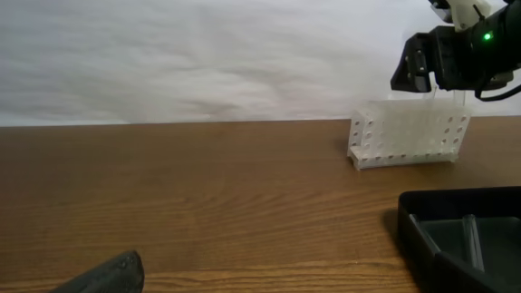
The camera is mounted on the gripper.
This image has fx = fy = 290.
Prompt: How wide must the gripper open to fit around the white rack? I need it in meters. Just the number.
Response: 0.107

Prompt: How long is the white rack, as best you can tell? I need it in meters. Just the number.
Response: 0.189

